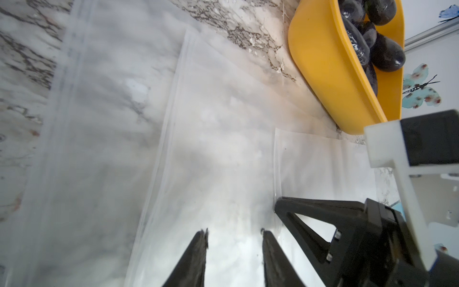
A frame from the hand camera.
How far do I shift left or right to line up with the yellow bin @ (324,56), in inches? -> 4.4 in to the right
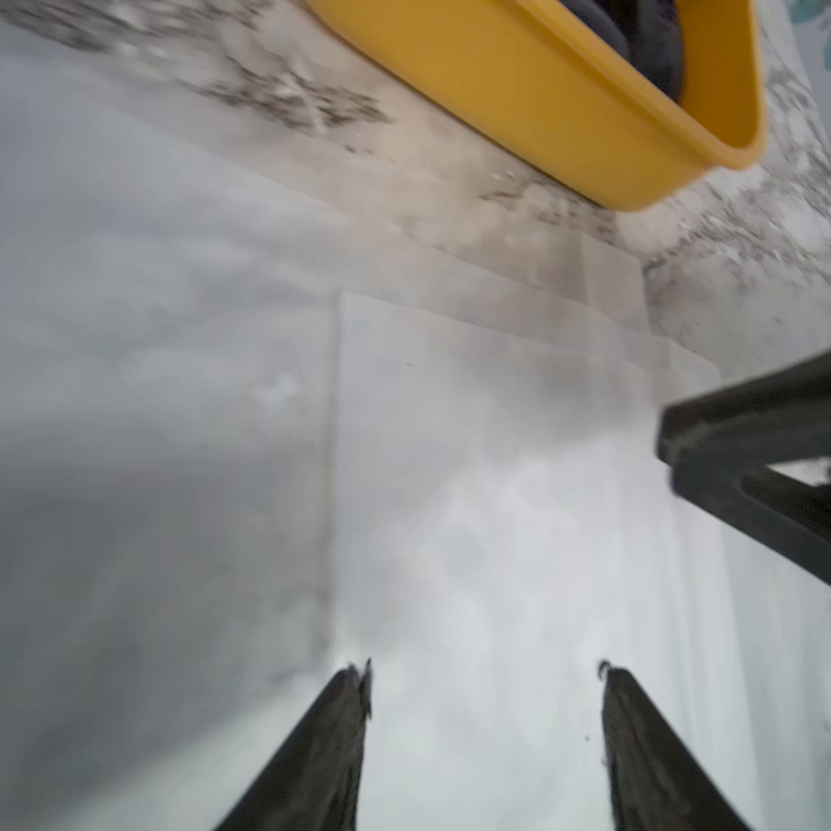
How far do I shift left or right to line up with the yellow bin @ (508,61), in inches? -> 0.5 in to the right
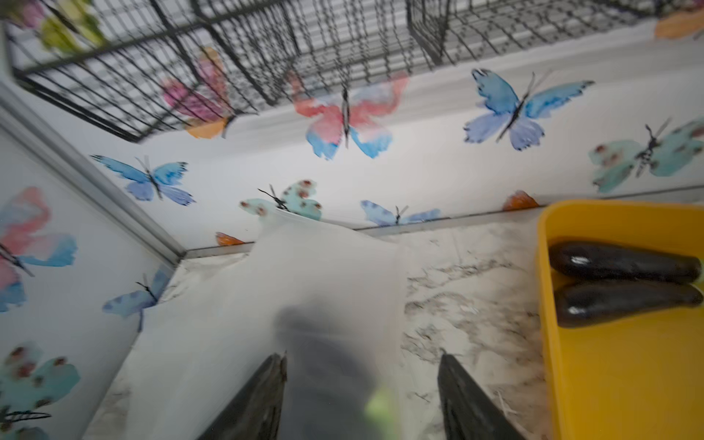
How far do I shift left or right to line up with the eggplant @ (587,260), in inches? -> 10.5 in to the right
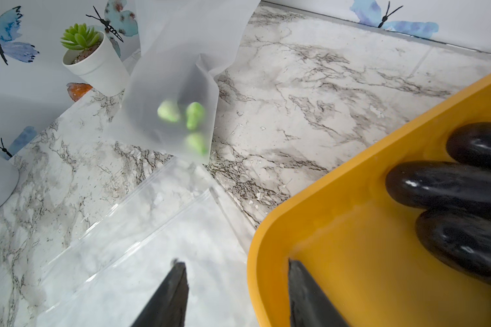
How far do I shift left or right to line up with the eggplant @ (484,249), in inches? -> 7.0 in to the right
